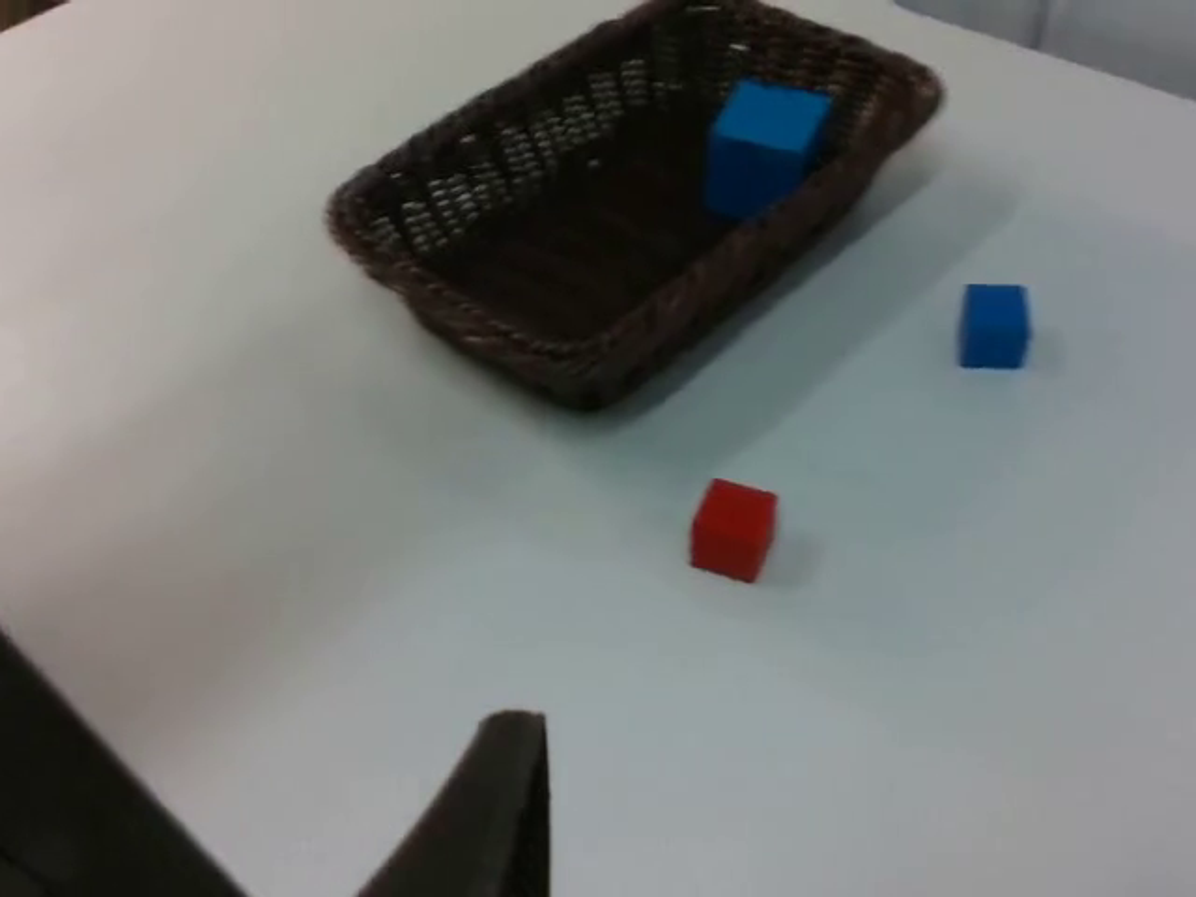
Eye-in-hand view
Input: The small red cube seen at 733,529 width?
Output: 33 millimetres.
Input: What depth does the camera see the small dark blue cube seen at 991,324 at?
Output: 528 millimetres.
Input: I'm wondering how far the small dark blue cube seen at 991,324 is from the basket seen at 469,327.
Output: 239 millimetres.
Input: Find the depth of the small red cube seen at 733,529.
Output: 453 millimetres.
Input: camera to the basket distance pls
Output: 500 millimetres.
